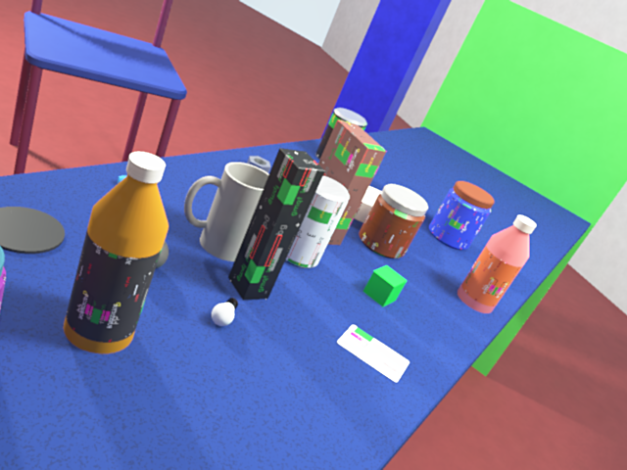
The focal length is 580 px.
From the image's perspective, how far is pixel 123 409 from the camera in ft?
1.687

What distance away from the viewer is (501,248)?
893 mm

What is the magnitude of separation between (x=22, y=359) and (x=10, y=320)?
5.2cm

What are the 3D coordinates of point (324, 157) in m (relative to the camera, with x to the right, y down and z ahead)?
(0.018, -0.124, 0.929)

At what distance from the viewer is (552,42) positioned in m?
1.627

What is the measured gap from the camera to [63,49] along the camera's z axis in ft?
5.328

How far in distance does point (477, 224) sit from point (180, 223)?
56.4cm

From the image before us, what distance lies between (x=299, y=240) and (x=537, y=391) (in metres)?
1.492

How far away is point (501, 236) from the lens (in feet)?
2.963

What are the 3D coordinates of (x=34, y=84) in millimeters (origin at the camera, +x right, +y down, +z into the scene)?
(-741, -400, 1544)

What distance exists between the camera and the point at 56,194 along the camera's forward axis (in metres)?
0.753

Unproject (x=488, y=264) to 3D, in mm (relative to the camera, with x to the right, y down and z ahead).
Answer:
(272, 46, 910)

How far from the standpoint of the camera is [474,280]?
3.047ft

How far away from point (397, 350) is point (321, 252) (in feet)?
0.576

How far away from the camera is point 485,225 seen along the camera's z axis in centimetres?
129.8

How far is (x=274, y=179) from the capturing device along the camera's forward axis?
66.7 centimetres
